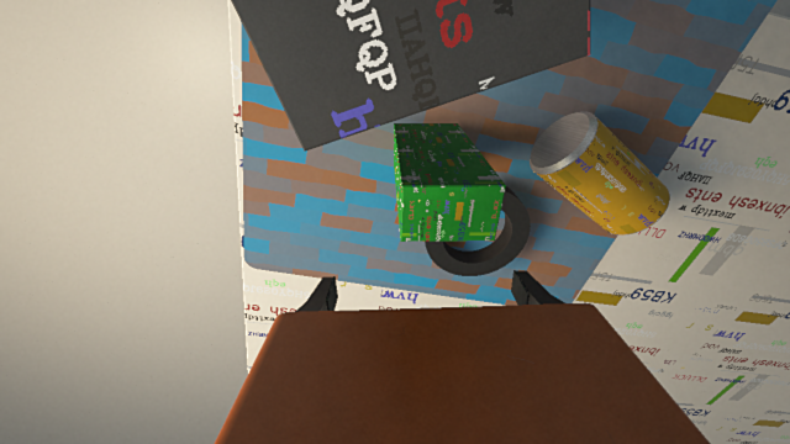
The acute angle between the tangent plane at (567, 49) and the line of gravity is 90°.
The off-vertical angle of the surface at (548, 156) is 0°.
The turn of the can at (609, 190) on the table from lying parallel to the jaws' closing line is 39°.
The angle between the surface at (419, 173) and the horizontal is 90°.
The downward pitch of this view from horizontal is 59°.
